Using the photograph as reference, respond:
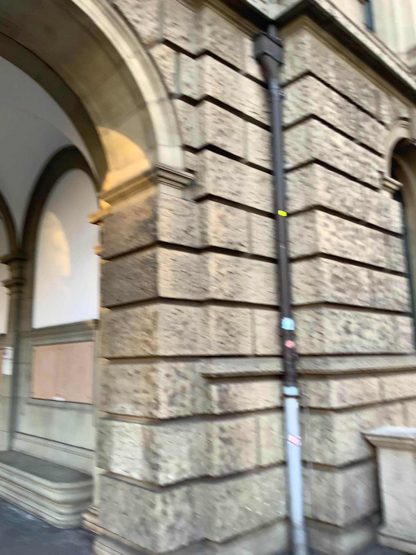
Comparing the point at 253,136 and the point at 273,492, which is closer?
the point at 273,492

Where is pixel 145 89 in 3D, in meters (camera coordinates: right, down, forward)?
(-0.59, -1.73, 4.35)

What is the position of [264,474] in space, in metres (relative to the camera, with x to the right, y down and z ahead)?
(0.54, 1.91, 4.30)

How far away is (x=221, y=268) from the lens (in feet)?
14.5

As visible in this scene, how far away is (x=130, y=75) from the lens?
4.28 metres

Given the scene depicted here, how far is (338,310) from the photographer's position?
465cm

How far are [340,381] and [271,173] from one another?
7.48 ft

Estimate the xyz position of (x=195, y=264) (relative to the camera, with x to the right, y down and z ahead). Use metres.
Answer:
(-0.11, -0.07, 4.27)

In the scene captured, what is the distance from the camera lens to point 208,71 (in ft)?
15.6

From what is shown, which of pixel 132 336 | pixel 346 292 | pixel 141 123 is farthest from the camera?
pixel 346 292

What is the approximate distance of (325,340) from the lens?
4.52 metres

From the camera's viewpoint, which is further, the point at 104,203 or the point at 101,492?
the point at 104,203

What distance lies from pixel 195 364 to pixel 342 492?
1830 millimetres

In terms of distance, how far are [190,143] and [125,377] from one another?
232 centimetres

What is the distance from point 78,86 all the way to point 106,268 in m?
1.94

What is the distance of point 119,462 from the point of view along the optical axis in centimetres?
408

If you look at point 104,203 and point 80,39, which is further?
point 104,203

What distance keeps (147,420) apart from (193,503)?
2.55 ft

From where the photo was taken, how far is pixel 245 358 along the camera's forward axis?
14.4ft

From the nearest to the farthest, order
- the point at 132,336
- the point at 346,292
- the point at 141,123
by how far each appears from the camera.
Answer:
the point at 132,336 < the point at 141,123 < the point at 346,292

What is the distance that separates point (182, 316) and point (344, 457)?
203cm

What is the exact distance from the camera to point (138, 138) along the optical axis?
4.47 metres

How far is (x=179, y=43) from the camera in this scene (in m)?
4.60
